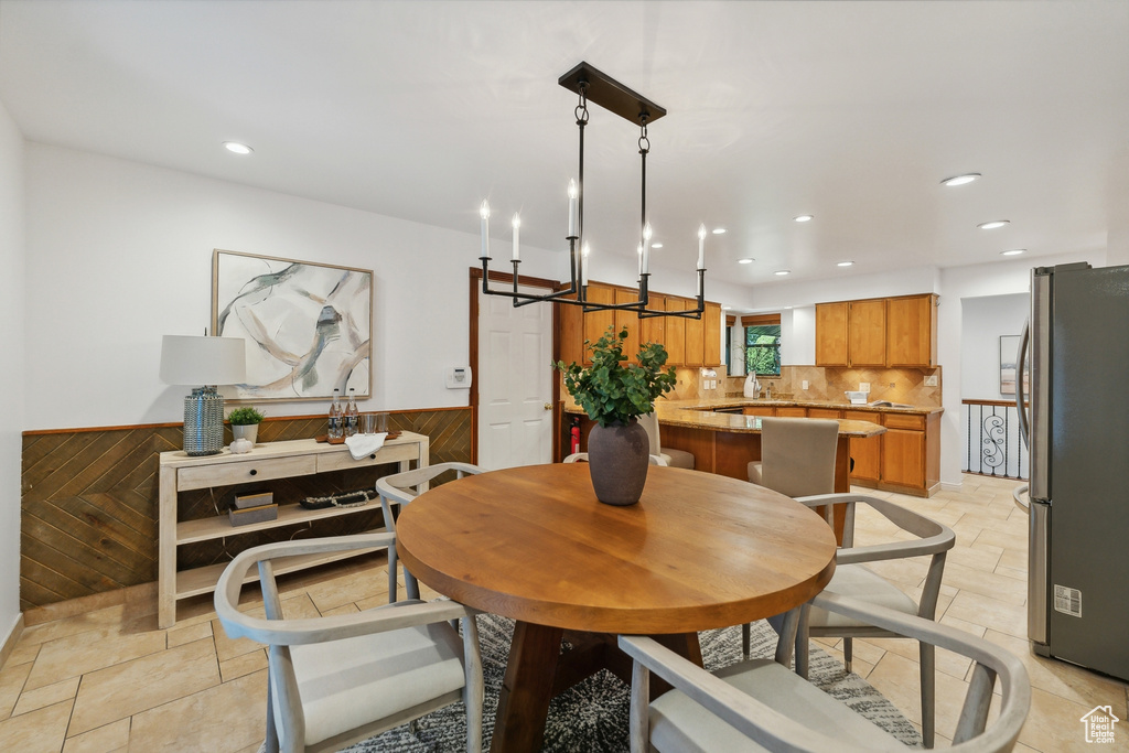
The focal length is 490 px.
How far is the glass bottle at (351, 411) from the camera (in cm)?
324.9
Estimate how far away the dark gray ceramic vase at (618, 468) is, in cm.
164.6
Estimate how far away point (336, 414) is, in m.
3.152
